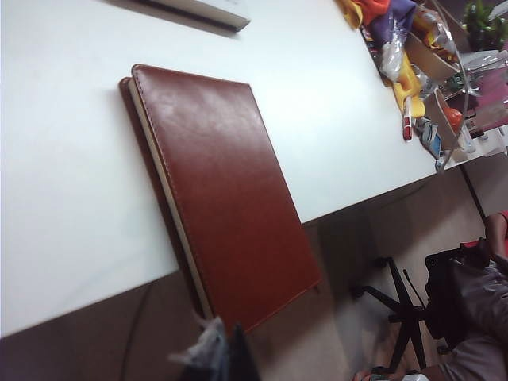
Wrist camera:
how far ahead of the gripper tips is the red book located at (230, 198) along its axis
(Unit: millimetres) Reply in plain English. The axial distance from the jaws to the red book located at (230, 198) is 193 millimetres.
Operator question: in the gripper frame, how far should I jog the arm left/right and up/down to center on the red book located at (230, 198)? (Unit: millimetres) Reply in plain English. To line the gripper up with the red book located at (230, 198) in its own frame, it should move 18 millimetres to the left and 71 millimetres down.
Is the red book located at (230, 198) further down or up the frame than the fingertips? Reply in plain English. In the frame, the red book located at (230, 198) appears further up.
